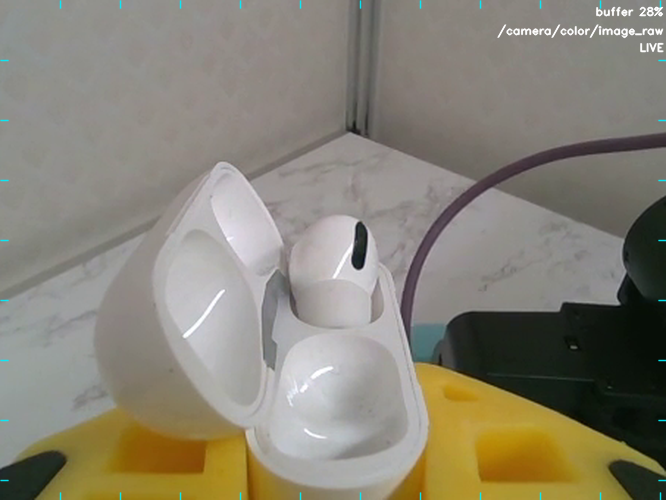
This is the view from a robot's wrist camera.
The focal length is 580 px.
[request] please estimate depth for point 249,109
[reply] 77.3 centimeters
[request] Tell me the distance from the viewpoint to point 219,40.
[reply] 68.2 centimeters
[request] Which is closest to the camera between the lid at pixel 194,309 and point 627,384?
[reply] The lid at pixel 194,309
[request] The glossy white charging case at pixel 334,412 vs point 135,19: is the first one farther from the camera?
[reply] No
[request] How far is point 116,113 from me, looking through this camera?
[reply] 61.8 centimeters
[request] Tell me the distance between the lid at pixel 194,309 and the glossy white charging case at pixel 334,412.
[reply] 2.2 centimeters
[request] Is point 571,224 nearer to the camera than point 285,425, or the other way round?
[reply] Point 285,425
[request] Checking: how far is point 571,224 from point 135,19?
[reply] 55.3 centimeters
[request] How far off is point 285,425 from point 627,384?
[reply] 19.1 centimeters
